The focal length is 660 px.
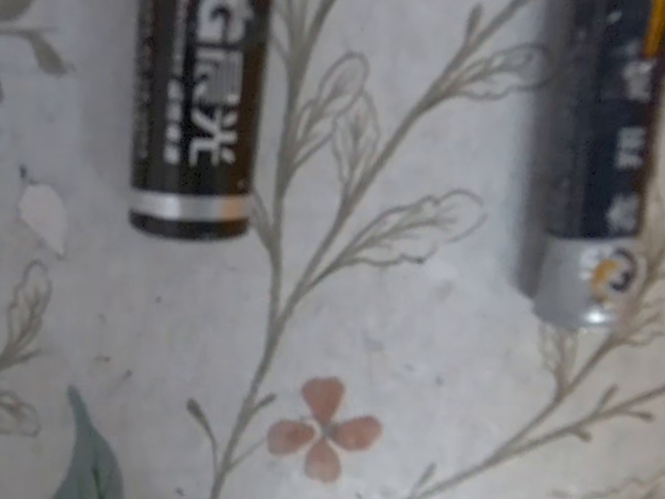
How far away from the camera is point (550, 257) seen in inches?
3.55

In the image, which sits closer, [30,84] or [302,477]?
[30,84]

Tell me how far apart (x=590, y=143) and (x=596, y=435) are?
40 mm

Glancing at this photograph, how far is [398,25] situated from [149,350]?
0.047 meters

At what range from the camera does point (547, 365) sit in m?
0.098

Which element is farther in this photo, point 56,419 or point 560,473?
point 560,473

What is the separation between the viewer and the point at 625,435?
0.343 feet

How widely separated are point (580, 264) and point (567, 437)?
0.027 m

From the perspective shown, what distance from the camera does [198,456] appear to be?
0.279 ft

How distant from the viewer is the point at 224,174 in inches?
2.74

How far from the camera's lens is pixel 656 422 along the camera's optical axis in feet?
0.346

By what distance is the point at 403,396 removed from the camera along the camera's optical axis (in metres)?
0.093

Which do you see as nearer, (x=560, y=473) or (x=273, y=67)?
(x=273, y=67)

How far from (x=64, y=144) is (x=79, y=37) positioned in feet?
0.037

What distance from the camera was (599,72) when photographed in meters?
0.084

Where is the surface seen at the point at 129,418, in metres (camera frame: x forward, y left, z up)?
(0.081, 0.026, -0.020)

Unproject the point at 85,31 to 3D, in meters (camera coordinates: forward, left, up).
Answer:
(0.071, 0.028, 0.023)

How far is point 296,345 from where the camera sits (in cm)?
8.7

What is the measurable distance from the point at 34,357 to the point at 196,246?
2.4 cm

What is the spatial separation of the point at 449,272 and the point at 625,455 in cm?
3.8

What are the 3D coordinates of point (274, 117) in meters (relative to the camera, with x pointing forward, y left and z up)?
(0.081, 0.008, 0.015)
